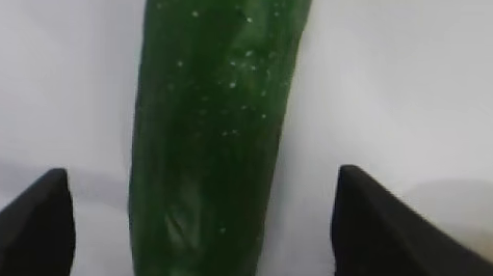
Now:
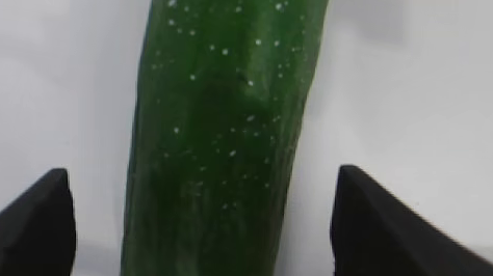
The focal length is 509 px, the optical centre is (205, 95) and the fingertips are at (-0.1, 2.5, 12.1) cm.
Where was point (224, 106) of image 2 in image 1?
[224, 41]
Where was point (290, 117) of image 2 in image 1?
[285, 54]
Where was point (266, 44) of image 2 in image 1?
out of view
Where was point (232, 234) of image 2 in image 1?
[230, 161]
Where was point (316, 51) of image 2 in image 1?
out of view
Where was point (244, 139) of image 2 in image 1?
[243, 72]
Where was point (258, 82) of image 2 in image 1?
[256, 19]
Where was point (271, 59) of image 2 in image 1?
out of view
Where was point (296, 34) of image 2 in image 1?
out of view
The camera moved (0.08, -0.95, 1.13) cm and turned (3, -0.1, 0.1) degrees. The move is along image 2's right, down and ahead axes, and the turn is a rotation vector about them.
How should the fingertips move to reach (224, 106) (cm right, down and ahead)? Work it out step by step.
In image 1: (224, 41)
Lens distortion: small
Corrected for the turn = (224, 41) rotated by (-3, 0.1, -0.1) degrees = (225, 68)
Shift in y = 68 - 106 = -38 px
Pixels from centre = 68 - 95 = -27 px
Depth = (focal length × move down - pixels from centre × move ahead) / shift = (509 × (-0.95) - (-27) × 1.13) / (-38) = (-483.55 - (-30.51)) / (-38) = -453.04 / (-38) = 11.9 cm
Right of the camera = (x - centre x) × depth / focal length = (224 - 205) × 11.9 / 509 = 0.4 cm
Down from the camera = (y - centre y) × depth / focal length = (106 - 95) × 11.9 / 509 = 0.3 cm
Offset = (right, down, depth) - fingertips = (0.4, 0.3, 11.9) - (-0.1, 2.5, 12.1) = (0.5, -2.2, -0.2) cm
Between the fingers? no
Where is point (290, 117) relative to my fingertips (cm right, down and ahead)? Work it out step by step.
In image 1: (285, 54)
Lens distortion: small
Corrected for the turn = (285, 54) rotated by (-3, 0.1, -0.1) degrees = (286, 81)
Shift in y = 81 - 117 = -36 px
Pixels from centre = 81 - 95 = -14 px
Depth = (focal length × move down - pixels from centre × move ahead) / shift = (509 × (-0.95) - (-14) × 1.13) / (-36) = (-483.55 - (-15.82)) / (-36) = -467.73 / (-36) = 13.0 cm
Right of the camera = (x - centre x) × depth / focal length = (290 - 205) × 13.0 / 509 = 2.2 cm
Down from the camera = (y - centre y) × depth / focal length = (117 - 95) × 13.0 / 509 = 0.6 cm
Offset = (right, down, depth) - fingertips = (2.2, 0.6, 13.0) - (-0.1, 2.5, 12.1) = (2.3, -1.9, 0.9) cm
Between the fingers? no
